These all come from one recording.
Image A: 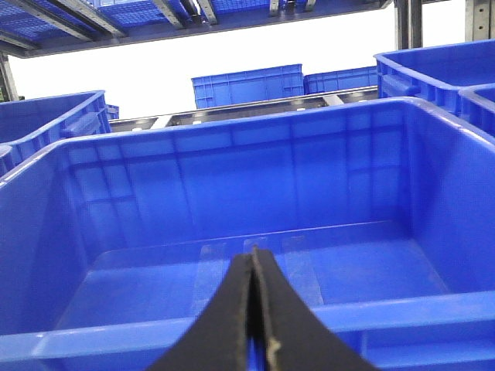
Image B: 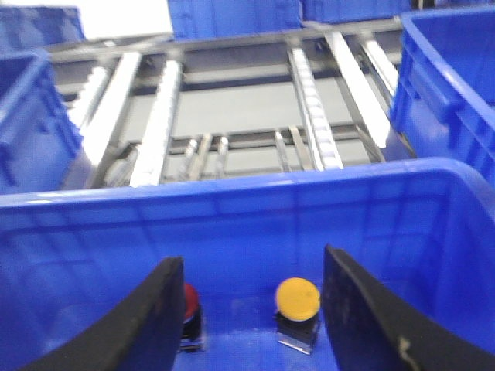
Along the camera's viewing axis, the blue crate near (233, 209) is 338 millimeters out.
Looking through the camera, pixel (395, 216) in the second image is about 354 millimeters away.
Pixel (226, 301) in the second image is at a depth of 425 millimeters.
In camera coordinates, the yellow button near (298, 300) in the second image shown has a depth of 334 millimeters.
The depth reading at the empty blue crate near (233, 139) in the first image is 450 millimeters.
